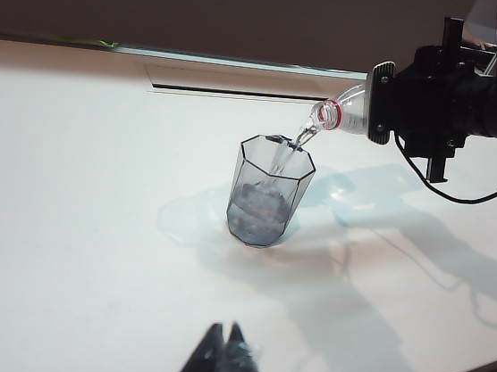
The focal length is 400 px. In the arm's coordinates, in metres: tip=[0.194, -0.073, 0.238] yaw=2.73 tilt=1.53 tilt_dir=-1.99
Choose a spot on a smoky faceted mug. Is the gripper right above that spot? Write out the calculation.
Smoky faceted mug: pixel (266, 196)
Spot straight below the gripper: below the picture
Error right in the picture ≈ 0.041 m
Error up in the picture ≈ 0.279 m
Picture right, in the arm's axes = (cos(yaw), sin(yaw)) = (cos(2.73), sin(2.73)) = (-0.916, 0.400)
Picture up, in the arm's axes = (-sin(yaw), cos(yaw)) = (-0.400, -0.916)
Move = error right · picture right + error up · picture up = 0.041 · (-0.916, 0.400) + 0.279 · (-0.400, -0.916) = (-0.149, -0.239) m
Goal = tip + move = (0.194, -0.073) + (-0.149, -0.239) = (0.045, -0.312) m
Length of the move = √((-0.149)² + (-0.239)²) = 0.282 m
Lined up (within 0.02 m)? 0.282 ≥ 0.02, so no
